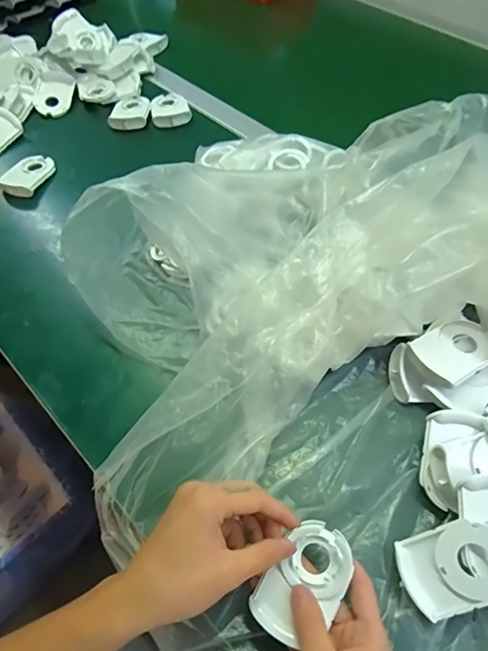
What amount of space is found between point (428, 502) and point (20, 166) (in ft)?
2.23

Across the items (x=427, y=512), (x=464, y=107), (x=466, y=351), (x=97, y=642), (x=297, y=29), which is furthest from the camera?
(x=297, y=29)

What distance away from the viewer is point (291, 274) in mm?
421

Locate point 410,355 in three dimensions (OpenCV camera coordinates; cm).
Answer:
(16.1, 3.0, 44.2)

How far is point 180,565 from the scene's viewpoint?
27.6cm

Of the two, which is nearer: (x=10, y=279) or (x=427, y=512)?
(x=427, y=512)

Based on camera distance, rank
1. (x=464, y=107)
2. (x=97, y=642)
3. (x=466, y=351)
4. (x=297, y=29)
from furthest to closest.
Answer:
(x=297, y=29) > (x=464, y=107) > (x=466, y=351) > (x=97, y=642)

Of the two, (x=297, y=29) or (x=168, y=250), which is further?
(x=297, y=29)

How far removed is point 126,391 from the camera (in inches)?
18.45

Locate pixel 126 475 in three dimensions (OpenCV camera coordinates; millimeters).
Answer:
(-108, 138, 406)

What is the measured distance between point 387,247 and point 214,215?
0.759ft

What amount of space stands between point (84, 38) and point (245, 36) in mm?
355

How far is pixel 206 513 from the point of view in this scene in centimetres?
29.1

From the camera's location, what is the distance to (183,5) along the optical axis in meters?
1.06

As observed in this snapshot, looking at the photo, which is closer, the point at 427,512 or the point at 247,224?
the point at 427,512

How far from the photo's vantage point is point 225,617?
1.081ft

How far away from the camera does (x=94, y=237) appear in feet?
1.69

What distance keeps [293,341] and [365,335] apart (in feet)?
0.22

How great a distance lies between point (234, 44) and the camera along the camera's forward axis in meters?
1.02

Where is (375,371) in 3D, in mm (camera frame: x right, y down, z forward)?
(135, 48, 470)

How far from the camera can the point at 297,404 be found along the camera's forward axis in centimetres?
42.7

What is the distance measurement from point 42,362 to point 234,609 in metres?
0.32

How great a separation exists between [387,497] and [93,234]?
0.41 meters
